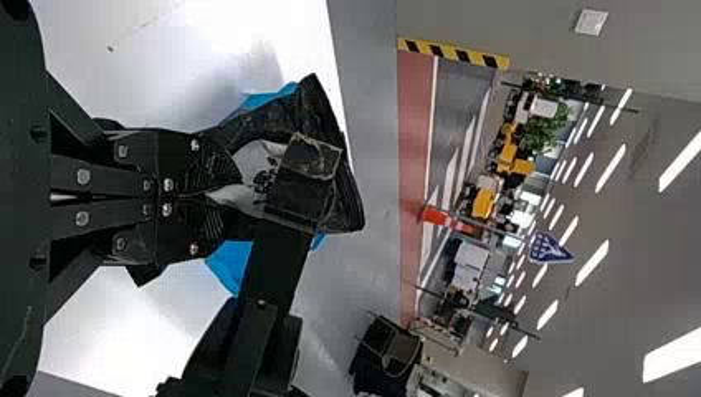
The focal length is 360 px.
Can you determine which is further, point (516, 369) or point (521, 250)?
point (521, 250)

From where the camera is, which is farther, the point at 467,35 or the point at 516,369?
the point at 516,369

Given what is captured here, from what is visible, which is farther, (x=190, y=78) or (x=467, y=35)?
(x=467, y=35)

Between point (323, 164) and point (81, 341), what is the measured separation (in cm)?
40.4

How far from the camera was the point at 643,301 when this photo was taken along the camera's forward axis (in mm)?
4188

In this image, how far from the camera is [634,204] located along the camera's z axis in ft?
16.74

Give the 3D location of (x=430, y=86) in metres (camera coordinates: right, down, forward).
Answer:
(0.827, -1.146, 3.705)

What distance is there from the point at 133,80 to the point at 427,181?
4711 mm

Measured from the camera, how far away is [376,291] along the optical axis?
4601mm

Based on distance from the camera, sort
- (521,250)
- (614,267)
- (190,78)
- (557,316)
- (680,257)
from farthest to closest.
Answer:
(521,250) → (557,316) → (614,267) → (680,257) → (190,78)

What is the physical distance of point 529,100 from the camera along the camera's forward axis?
848.6cm

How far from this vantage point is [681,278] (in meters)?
3.81

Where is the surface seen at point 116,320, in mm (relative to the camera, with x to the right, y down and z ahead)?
(-281, 148, 425)

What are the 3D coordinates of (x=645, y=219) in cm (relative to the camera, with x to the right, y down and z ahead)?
(391.7, 29.3, 470.6)

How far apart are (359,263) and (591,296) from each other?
3874mm

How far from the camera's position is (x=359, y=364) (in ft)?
14.78

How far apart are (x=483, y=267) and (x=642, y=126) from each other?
3.82 m

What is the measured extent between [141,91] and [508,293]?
8456mm

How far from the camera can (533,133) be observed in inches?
339.19

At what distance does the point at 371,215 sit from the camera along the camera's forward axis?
3.48 metres

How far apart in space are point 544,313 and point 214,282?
7204 mm

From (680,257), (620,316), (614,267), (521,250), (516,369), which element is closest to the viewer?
(680,257)

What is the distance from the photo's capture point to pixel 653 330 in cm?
390.4
